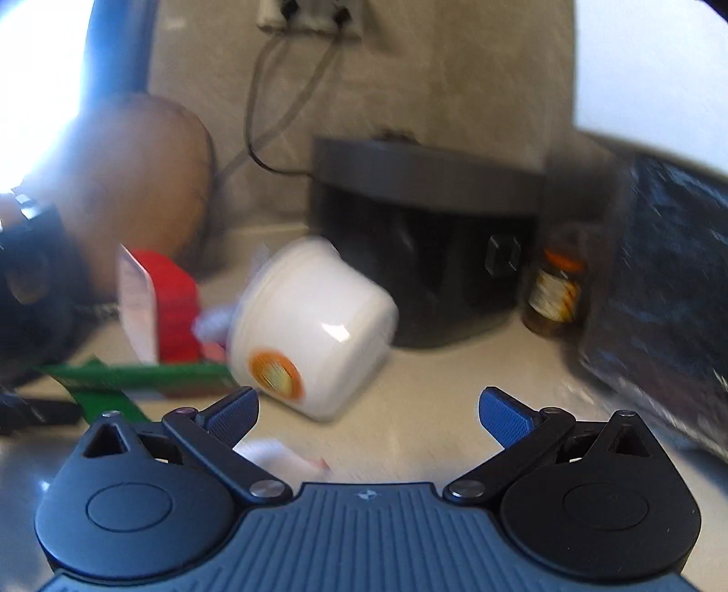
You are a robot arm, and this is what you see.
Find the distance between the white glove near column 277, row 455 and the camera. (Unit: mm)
220 mm
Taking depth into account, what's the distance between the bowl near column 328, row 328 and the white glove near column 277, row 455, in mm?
99 mm
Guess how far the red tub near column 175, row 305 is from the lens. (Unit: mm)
281 mm
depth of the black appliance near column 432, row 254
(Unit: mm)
325 mm
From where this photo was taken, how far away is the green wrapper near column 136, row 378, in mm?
234 mm
